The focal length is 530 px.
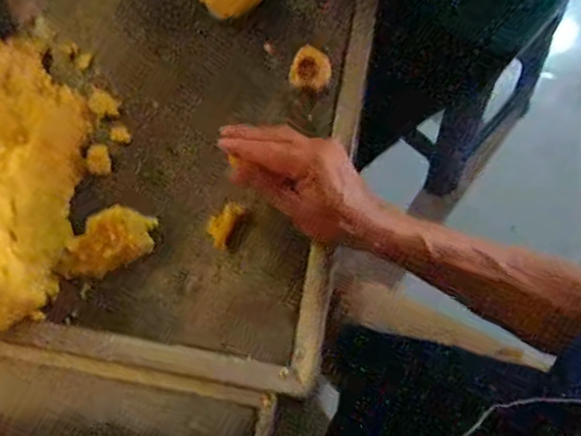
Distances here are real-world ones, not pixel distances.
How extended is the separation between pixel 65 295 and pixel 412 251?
0.322 meters

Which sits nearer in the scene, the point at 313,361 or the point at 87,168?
the point at 313,361

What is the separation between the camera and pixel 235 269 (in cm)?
49.5

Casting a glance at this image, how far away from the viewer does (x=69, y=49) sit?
0.588m

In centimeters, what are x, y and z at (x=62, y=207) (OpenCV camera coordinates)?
(-22.3, -1.0, 51.9)

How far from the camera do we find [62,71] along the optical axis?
58.1 centimetres

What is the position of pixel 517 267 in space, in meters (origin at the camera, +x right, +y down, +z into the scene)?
(0.197, 0.043, 0.460)

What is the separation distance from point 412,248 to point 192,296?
20.5 cm

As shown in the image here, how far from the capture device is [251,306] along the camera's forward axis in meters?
0.482

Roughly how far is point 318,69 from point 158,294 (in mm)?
266

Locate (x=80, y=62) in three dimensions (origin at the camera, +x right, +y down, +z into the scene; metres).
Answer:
(-0.232, -0.172, 0.587)

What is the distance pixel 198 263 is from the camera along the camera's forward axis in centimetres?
50.4

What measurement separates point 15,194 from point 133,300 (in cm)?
14.1

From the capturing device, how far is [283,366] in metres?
0.460

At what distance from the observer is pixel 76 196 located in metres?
0.534

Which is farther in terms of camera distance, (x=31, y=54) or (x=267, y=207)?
(x=31, y=54)

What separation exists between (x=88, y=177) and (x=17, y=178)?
7.2 cm

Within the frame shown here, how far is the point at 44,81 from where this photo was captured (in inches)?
22.46

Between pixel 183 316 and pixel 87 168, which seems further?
pixel 87 168

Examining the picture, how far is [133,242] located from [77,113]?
0.530 ft

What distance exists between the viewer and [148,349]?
0.476 meters
